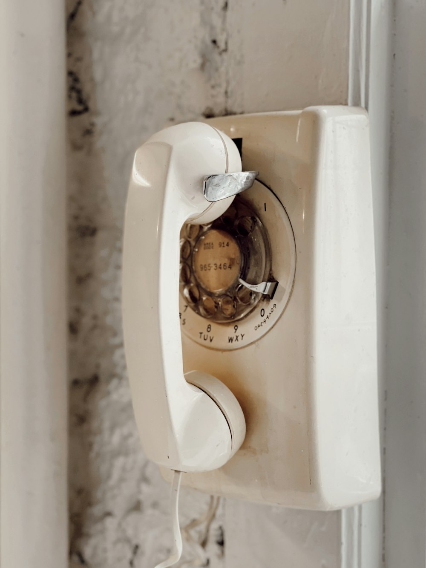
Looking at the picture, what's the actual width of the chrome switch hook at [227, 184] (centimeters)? About 1.2 centimeters, judging by the image.
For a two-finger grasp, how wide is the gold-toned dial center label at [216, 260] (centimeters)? Best guess: 3.6 centimeters.
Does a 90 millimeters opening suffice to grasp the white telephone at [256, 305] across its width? no
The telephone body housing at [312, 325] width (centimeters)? I'd estimate 10.6 centimeters.
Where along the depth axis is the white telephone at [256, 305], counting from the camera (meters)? About 0.481 meters from the camera.
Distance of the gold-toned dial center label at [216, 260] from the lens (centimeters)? Roughly 49.1 centimeters from the viewpoint.
